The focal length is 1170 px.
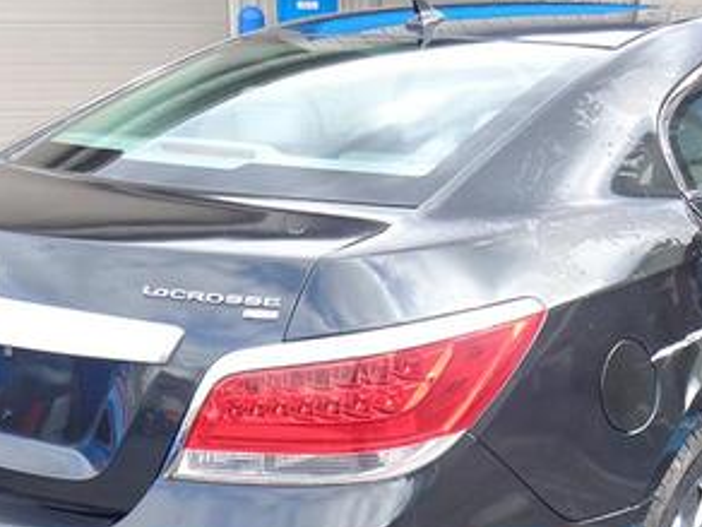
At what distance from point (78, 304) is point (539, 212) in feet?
2.79

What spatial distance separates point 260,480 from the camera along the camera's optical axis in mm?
1857

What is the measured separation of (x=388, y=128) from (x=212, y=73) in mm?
812

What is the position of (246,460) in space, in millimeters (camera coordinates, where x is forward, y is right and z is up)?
(1868, -163, -312)

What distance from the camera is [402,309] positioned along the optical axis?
1.90 meters

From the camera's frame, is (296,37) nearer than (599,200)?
No

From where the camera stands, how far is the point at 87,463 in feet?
6.49

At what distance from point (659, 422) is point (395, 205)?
26.8 inches

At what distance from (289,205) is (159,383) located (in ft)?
1.57

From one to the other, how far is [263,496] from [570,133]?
105 cm

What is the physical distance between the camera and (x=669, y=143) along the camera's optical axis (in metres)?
2.60

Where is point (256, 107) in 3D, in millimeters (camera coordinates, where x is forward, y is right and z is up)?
(2855, -220, 368)

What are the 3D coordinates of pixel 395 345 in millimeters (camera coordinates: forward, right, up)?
(1869, 71, -130)

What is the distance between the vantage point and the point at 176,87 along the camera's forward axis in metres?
3.20

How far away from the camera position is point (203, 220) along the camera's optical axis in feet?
7.16

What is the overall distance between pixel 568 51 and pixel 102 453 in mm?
1466

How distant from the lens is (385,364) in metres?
1.86

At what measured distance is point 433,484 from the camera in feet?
6.14

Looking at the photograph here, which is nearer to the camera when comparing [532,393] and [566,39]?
[532,393]

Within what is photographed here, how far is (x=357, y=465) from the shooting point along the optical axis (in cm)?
185

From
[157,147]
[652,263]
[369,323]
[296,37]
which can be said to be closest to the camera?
[369,323]

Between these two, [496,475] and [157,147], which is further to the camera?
[157,147]

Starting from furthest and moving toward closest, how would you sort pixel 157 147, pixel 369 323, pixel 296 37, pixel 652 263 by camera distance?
pixel 296 37 → pixel 157 147 → pixel 652 263 → pixel 369 323
